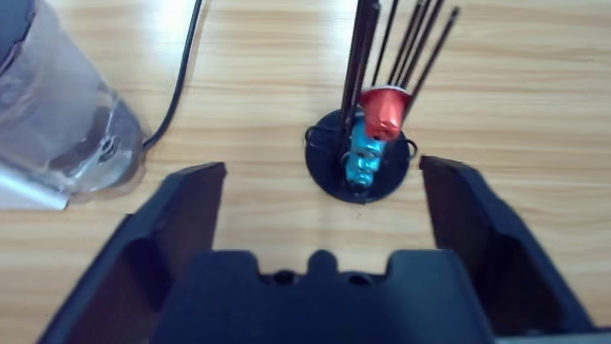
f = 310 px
Prompt: What's the minimum gripper opening that fits around the red capsule seen at [384, 111]? Tell me briefly.
Response: I'd put it at 27 mm.

Prompt: What's the distance to the table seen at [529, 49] from the camera position? Tell me briefly.
Response: 399 mm from the camera.

Prompt: For this photo, is the blue capsule seen at [360, 163] or the red capsule seen at [384, 111] closer to the camera? Tell me briefly.
Response: The red capsule is closer to the camera.

